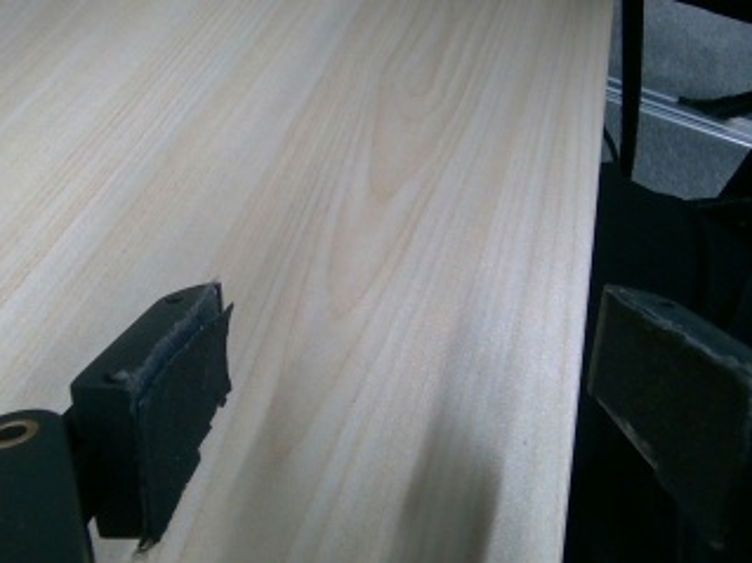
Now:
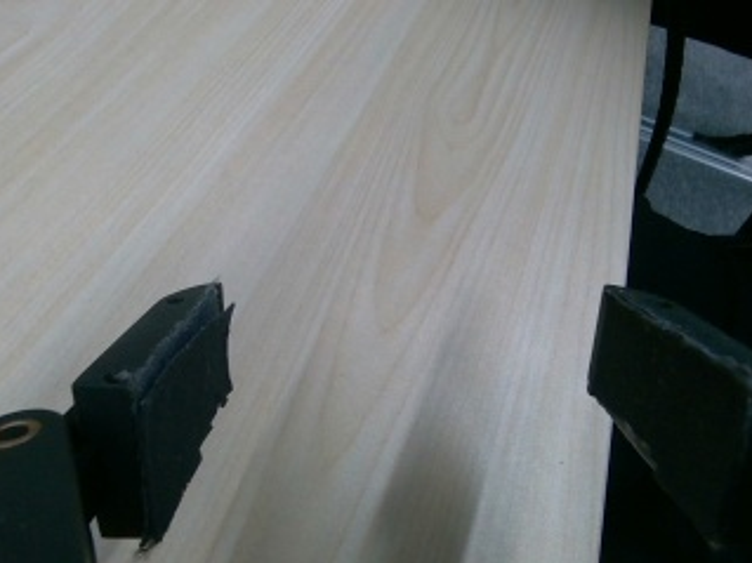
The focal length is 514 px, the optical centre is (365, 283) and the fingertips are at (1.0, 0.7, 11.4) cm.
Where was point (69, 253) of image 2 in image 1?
[2, 253]
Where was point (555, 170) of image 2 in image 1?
[517, 140]
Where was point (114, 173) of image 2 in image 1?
[50, 165]
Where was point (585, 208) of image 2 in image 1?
[549, 177]
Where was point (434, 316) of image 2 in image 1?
[391, 298]
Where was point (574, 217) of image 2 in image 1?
[537, 188]
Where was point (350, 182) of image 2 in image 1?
[301, 162]
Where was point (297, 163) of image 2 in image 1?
[245, 146]
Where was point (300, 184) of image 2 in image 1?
[248, 167]
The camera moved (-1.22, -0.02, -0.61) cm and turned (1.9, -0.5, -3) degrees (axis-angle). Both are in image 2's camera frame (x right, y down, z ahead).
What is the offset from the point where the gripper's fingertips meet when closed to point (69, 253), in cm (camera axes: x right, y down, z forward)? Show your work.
Same point in image 1: (2, 253)
Lens distortion: small
With the camera's turn undone = (2, 253) rotated by (-1.9, 0.5, 3) degrees = (11, 252)
Disparity in x = 11 - 69 = -58 px
Pixels from centre = 11 - 365 = -354 px
Depth = (focal length * move right - pixels from centre * move ahead) / disparity = (514 * (-1.22) - (-354) * (-0.61)) / (-58) = (-627.08 - 215.94) / (-58) = -843.02 / (-58) = 14.5 cm
Right of the camera = (x - centre x) * depth / focal length = (69 - 365) * 14.5 / 514 = -8.4 cm
Down from the camera = (y - centre y) * depth / focal length = (253 - 283) * 14.5 / 514 = -0.8 cm
Offset = (right, down, depth) - fingertips = (-8.4, -0.8, 14.5) - (1.0, 0.7, 11.4) = (-9.4, -1.5, 3.1) cm
Is that point where the fingertips would close? no
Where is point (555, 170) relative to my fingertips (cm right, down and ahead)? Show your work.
Same point in image 1: (517, 140)
Lens distortion: small
With the camera's turn undone = (517, 140) rotated by (-1.9, 0.5, 3) degrees = (527, 166)
Disparity in x = 527 - 555 = -28 px
Pixels from centre = 527 - 365 = 162 px
Depth = (focal length * move right - pixels from centre * move ahead) / disparity = (514 * (-1.22) - 162 * (-0.61)) / (-28) = (-627.08 - (-98.82)) / (-28) = -528.26 / (-28) = 18.9 cm
Right of the camera = (x - centre x) * depth / focal length = (555 - 365) * 18.9 / 514 = 7.0 cm
Down from the camera = (y - centre y) * depth / focal length = (170 - 283) * 18.9 / 514 = -4.2 cm
Offset = (right, down, depth) - fingertips = (7.0, -4.2, 18.9) - (1.0, 0.7, 11.4) = (6.0, -4.9, 7.5) cm
Is that point where the fingertips would close? no
